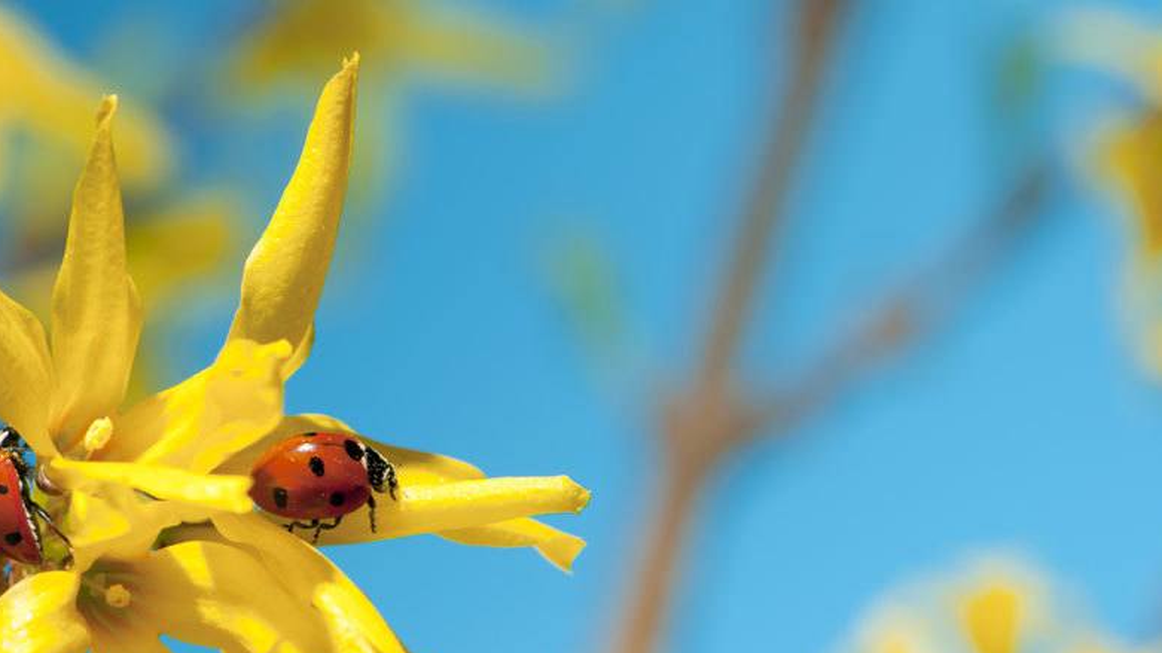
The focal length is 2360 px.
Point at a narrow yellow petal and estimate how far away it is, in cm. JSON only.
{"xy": [92, 296], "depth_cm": 11.7}
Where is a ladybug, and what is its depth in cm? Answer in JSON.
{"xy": [322, 479], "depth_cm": 11.5}
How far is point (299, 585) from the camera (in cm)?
11.6
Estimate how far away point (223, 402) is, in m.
0.12
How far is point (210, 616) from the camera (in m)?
0.12
